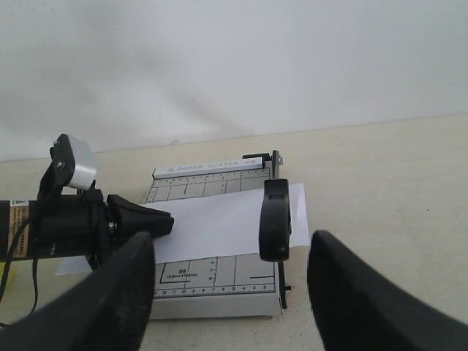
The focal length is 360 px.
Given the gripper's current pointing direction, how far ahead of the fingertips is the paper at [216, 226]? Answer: 271 mm.
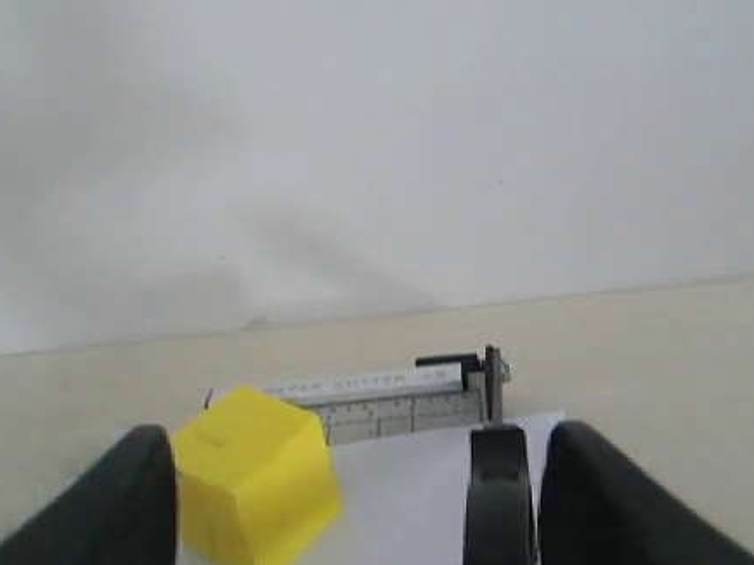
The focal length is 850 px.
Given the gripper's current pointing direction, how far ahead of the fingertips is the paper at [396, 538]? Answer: 245 mm.
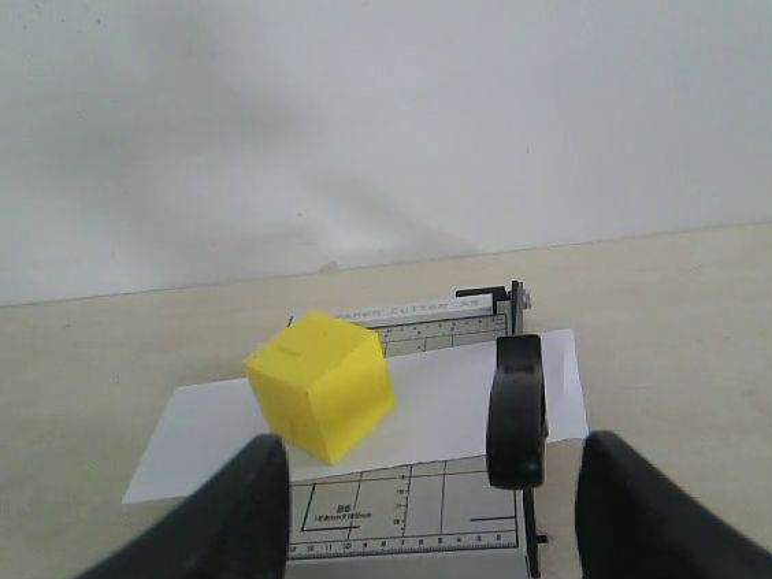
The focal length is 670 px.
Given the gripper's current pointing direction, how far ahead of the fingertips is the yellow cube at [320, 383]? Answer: 241 mm.
